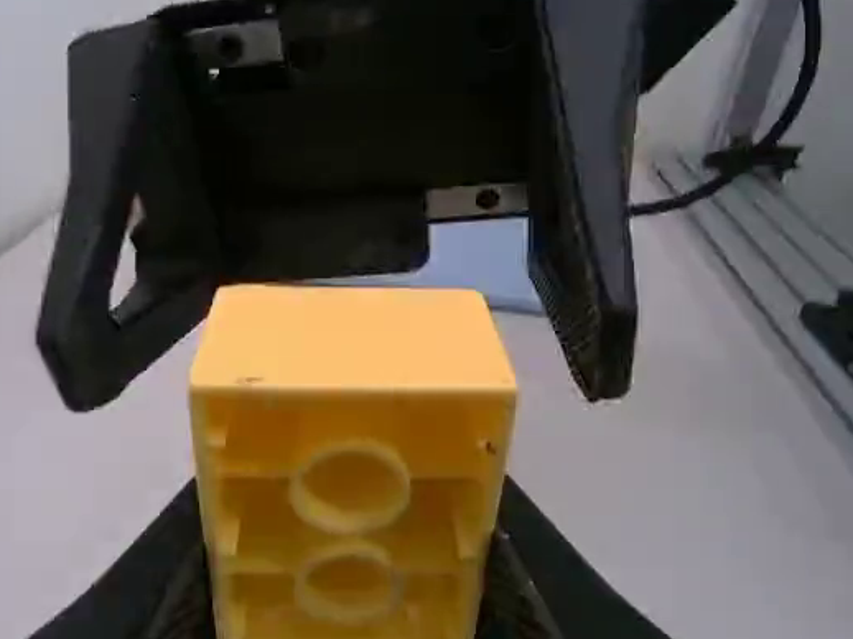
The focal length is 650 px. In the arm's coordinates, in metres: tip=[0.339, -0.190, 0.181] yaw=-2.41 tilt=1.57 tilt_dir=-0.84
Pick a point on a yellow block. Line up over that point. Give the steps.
Yellow block: at (351, 417)
Spot straight below the gripper: (348, 491)
Offset right in the image ≈ 0.000 m
Offset up in the image ≈ -0.019 m, ignoring height (the point only appears above the landing spot because of the viewpoint)
Image right, in the arm's axes = (cos(yaw), sin(yaw)) = (cos(-2.41), sin(-2.41)) = (-0.744, -0.668)
Image up, in the arm's axes = (-sin(yaw), cos(yaw)) = (0.668, -0.744)
Move = offset right × image right + offset up × image up = 0.000 × (-0.744, -0.668) + (-0.019) × (0.668, -0.744) = (-0.013, 0.014) m
Target = tip + move = (0.339, -0.190) + (-0.013, 0.014) = (0.326, -0.176) m
Length of the move = √((-0.013)² + 0.014²) = 0.019 m
Lined up before the move (within 0.02 m)? 0.019 < 0.02, so yes
